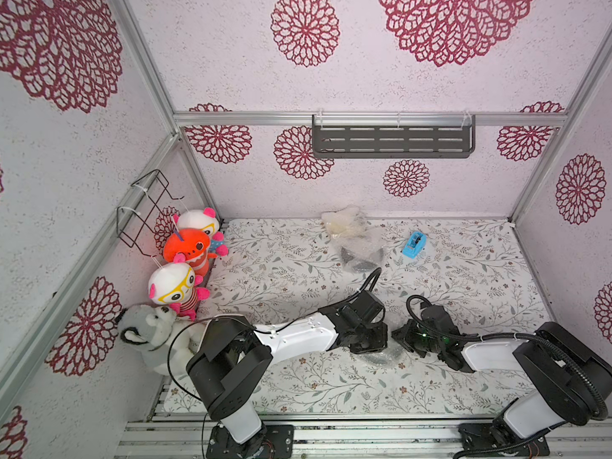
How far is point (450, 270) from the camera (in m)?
1.09
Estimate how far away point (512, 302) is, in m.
1.01
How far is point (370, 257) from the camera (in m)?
1.06
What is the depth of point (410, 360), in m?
0.89
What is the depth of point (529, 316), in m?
0.97
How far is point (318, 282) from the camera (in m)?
1.06
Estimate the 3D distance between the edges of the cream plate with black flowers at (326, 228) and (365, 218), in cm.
15.5
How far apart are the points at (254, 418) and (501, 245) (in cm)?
99.0
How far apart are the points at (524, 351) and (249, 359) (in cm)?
42.4
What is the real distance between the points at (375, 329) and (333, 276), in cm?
32.8
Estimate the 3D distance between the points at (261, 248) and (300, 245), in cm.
14.3
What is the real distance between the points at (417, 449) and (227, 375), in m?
0.54
